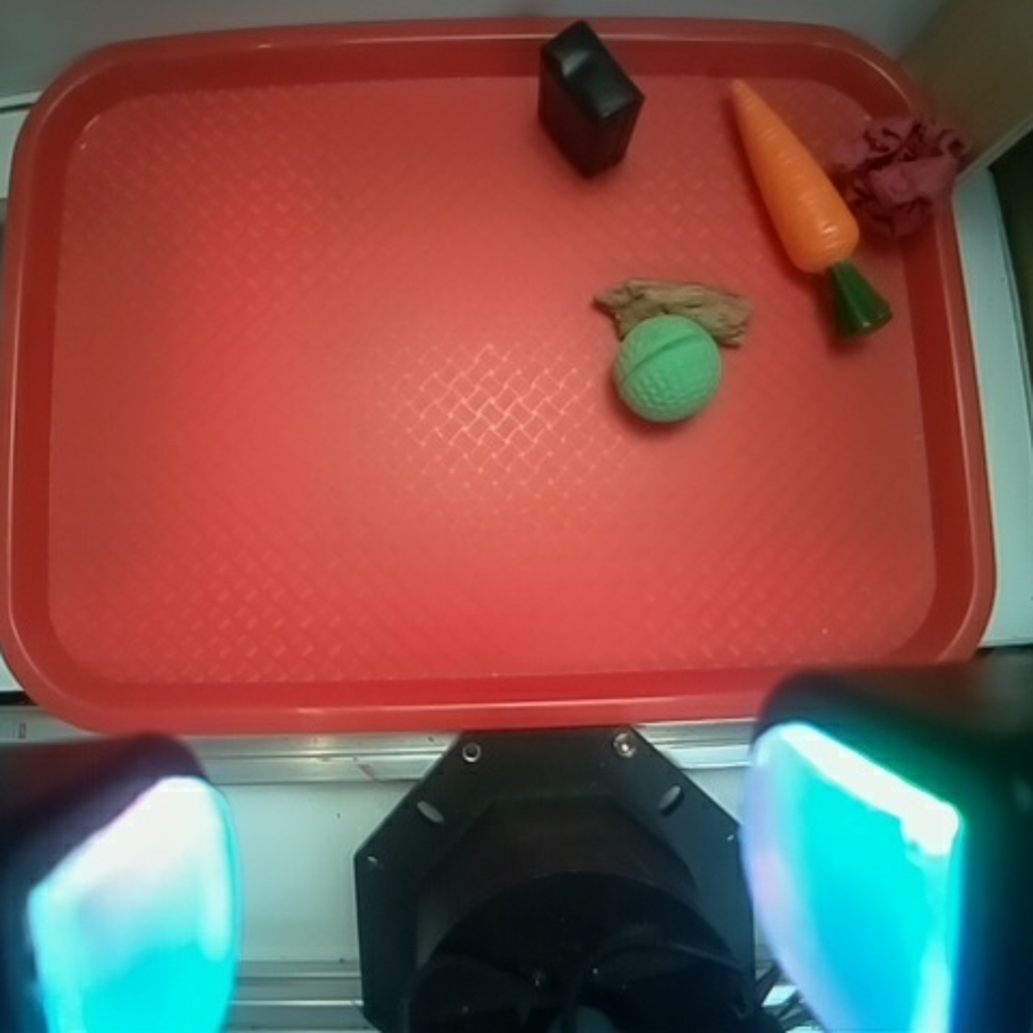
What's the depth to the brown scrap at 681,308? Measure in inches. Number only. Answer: 11
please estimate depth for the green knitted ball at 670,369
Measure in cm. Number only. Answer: 26
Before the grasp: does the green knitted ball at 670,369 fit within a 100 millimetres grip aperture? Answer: Yep.
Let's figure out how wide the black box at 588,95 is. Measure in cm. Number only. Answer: 5
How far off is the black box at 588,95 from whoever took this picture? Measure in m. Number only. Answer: 0.27
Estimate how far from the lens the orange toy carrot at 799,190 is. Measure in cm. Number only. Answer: 29
